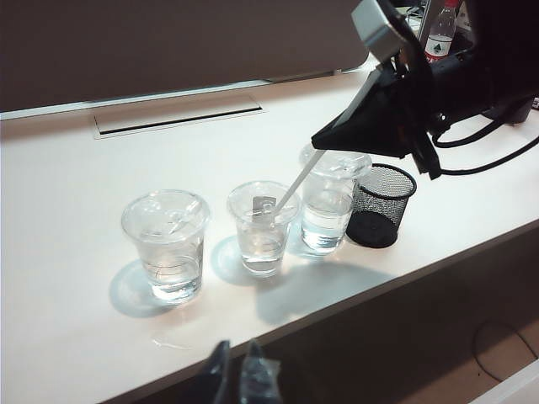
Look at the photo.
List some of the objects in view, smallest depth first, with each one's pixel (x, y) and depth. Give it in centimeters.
clear plastic cup: [167, 228]; 41.7 cm
clear plastic cup: [262, 234]; 47.2 cm
clear plastic cup: [328, 189]; 49.4 cm
black mesh pen holder: [381, 198]; 53.9 cm
plastic water bottle: [442, 31]; 107.8 cm

